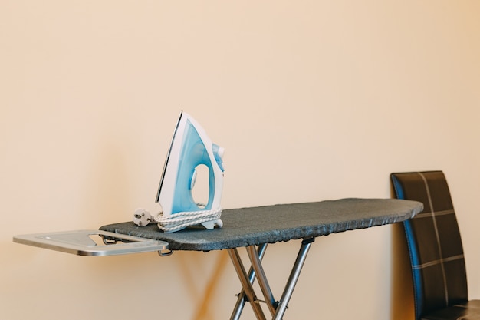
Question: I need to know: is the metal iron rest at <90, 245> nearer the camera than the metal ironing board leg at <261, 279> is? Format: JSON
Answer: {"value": true}

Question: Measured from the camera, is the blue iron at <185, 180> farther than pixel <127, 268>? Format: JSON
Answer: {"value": false}

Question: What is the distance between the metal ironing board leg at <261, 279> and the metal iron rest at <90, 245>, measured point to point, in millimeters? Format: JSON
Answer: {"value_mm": 650}

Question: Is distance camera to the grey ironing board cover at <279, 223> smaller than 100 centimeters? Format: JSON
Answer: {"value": false}

